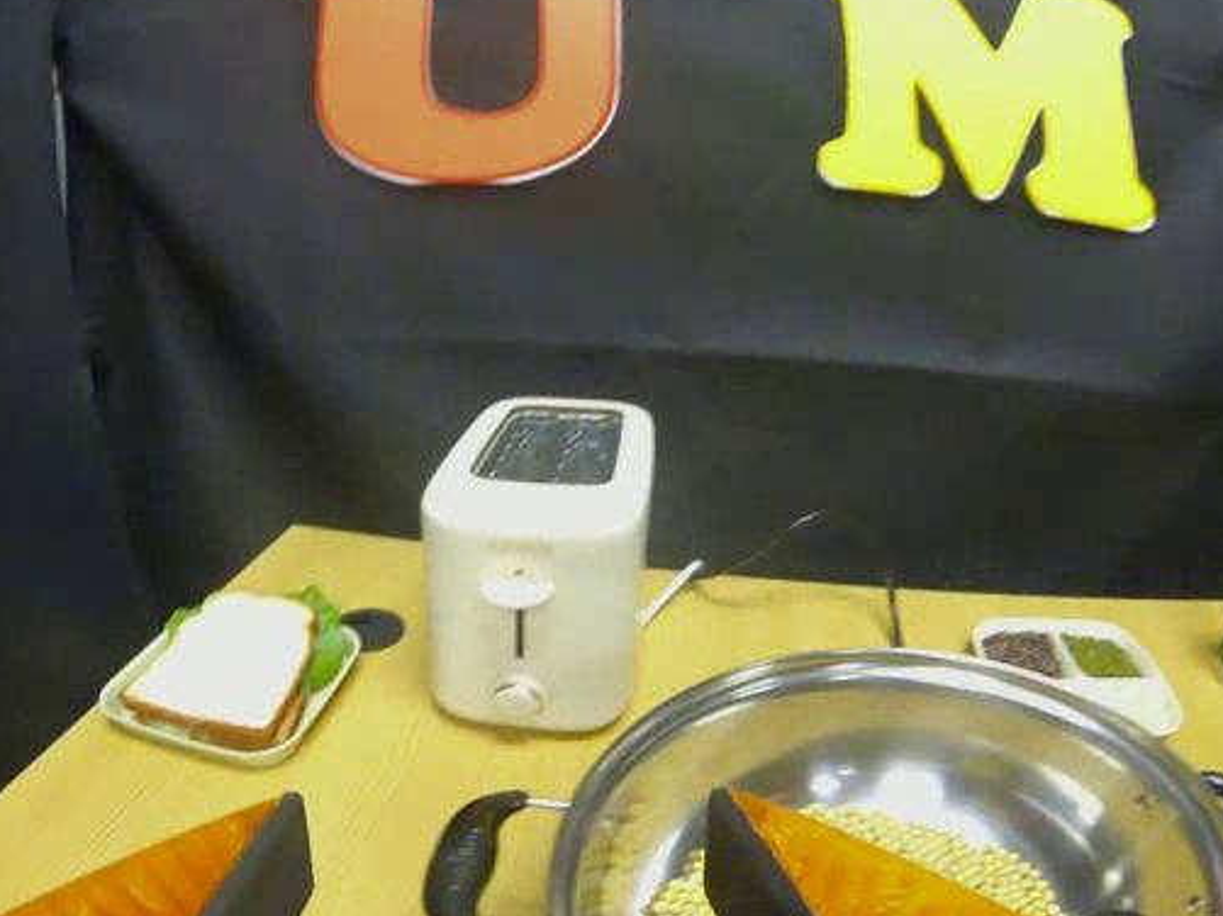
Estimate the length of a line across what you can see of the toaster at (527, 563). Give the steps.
Actual size: about 11.3 cm
Endpoints: (424, 556), (642, 571)
Apparent size = sqrt((642 - 424)^2 + (571 - 556)^2) = 219 px
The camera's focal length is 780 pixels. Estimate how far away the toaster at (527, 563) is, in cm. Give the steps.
Distance from the camera = focal length * actual size / apparent size = 780 * 11.3 / 219 = 40.2 cm
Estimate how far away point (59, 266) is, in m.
0.60
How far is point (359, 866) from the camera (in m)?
0.33
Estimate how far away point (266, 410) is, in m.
0.71
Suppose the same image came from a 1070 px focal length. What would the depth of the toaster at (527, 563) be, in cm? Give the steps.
Distance from the camera = focal length * actual size / apparent size = 1070 * 11.3 / 219 = 55.2 cm
